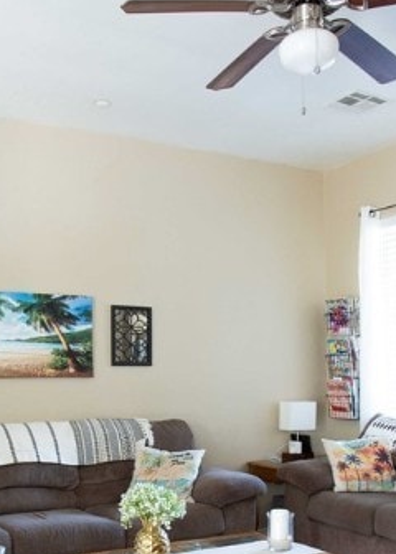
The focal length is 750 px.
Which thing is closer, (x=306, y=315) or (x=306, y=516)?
(x=306, y=516)

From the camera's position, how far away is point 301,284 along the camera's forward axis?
6055 millimetres

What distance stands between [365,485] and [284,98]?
2411 millimetres

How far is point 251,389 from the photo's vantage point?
570 centimetres

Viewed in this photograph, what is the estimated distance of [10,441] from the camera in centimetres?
443

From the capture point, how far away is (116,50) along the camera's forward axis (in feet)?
13.2

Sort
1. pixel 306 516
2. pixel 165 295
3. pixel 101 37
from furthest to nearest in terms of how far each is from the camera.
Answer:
pixel 165 295 > pixel 306 516 > pixel 101 37

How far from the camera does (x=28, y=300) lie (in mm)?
4933

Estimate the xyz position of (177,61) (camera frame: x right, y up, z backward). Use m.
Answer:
(-0.10, 1.11, -4.15)

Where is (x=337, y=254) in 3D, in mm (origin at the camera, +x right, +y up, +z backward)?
(1124, 163, -6075)

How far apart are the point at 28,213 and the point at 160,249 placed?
0.97 m

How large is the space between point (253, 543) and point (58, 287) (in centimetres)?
238

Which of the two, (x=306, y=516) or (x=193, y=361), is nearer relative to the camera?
(x=306, y=516)

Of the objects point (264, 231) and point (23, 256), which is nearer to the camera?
point (23, 256)

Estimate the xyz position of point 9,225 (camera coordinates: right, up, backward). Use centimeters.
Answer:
(-121, 32, -497)

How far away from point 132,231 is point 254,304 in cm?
112

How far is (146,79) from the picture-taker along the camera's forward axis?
441 centimetres

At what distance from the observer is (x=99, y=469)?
4.61 meters

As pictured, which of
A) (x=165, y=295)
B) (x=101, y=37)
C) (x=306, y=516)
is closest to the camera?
(x=101, y=37)

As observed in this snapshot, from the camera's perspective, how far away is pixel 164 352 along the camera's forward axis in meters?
5.39

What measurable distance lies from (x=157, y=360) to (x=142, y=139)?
156 centimetres

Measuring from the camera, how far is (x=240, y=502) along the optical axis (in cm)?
433

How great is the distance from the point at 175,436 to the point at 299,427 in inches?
42.6
